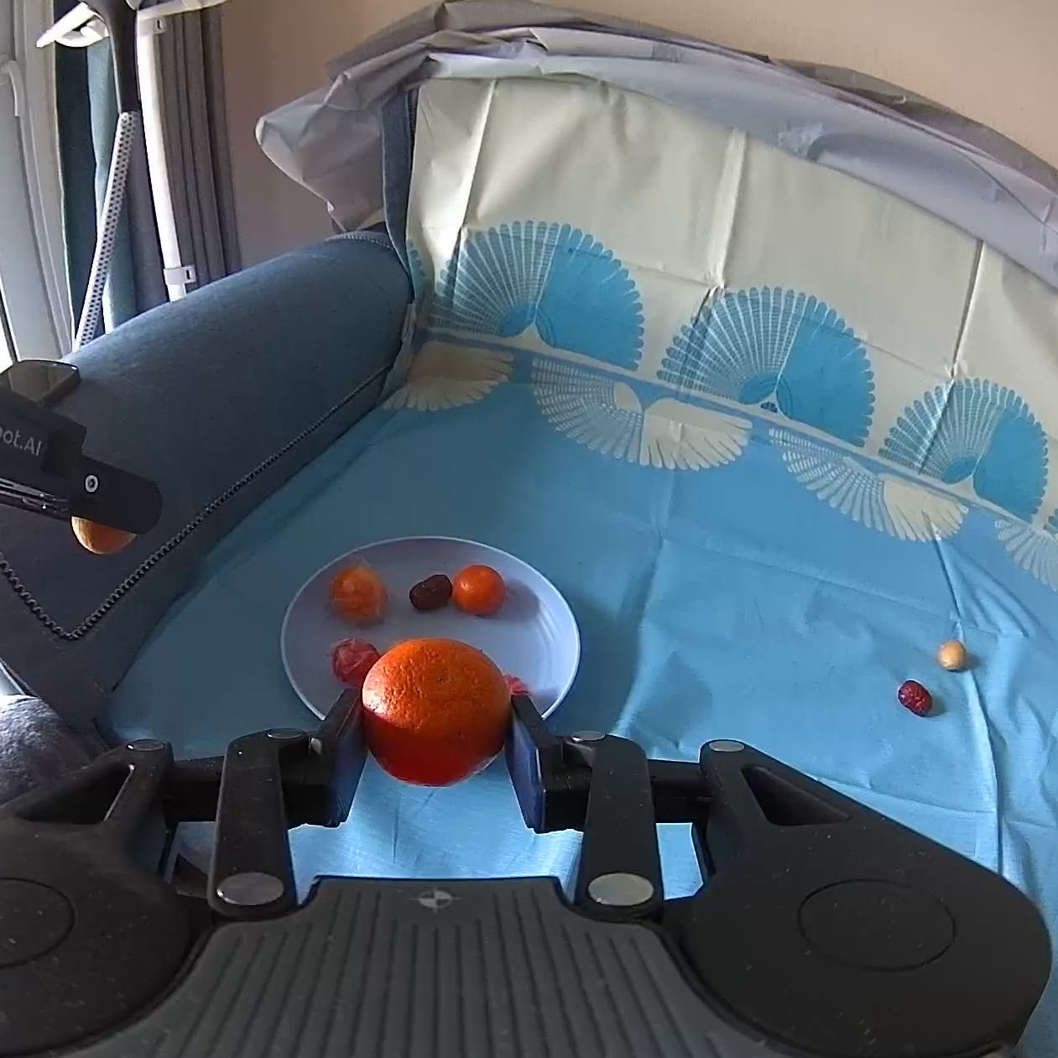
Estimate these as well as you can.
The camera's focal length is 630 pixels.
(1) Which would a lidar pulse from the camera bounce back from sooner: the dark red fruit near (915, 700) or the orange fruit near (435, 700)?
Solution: The orange fruit
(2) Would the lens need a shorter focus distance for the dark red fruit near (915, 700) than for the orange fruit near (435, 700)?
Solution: No
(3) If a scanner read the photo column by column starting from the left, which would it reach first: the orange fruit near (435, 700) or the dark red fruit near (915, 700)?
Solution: The orange fruit
